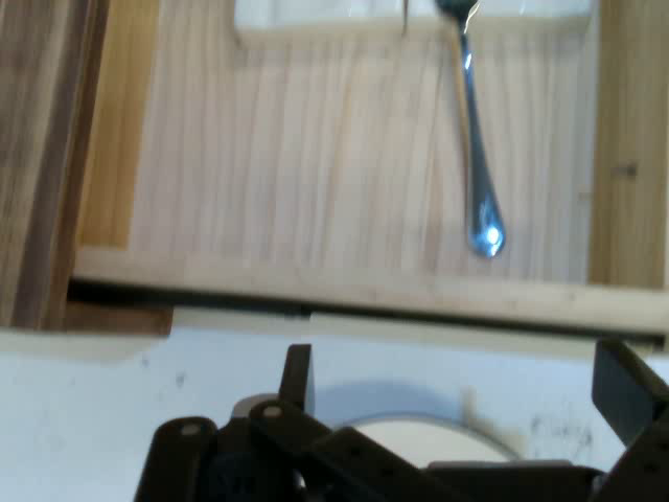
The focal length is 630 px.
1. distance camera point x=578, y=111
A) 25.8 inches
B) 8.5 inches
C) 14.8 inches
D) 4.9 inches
C
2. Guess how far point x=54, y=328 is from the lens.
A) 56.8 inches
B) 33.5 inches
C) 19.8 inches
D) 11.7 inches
D
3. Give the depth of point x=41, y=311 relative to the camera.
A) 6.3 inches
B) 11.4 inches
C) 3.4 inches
B
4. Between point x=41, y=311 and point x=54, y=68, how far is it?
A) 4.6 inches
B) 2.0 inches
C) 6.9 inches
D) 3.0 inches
A
